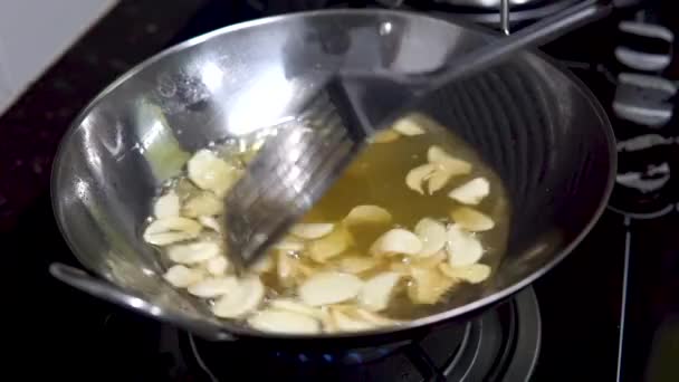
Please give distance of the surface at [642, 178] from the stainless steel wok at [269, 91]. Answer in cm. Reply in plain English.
The surface at [642, 178] and the stainless steel wok at [269, 91] are 22.1 centimetres apart.
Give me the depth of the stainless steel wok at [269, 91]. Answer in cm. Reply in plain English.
The scene depth at the stainless steel wok at [269, 91] is 81.5 centimetres.
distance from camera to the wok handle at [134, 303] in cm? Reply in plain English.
The wok handle at [134, 303] lies at roughly 57.6 centimetres from the camera.
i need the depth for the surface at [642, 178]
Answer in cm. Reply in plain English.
Relative to the camera, the surface at [642, 178] sits at a depth of 77.1 centimetres.
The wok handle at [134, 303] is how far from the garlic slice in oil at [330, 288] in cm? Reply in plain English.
A string stretched from the garlic slice in oil at [330, 288] to the wok handle at [134, 303] would measure 14.9 centimetres.
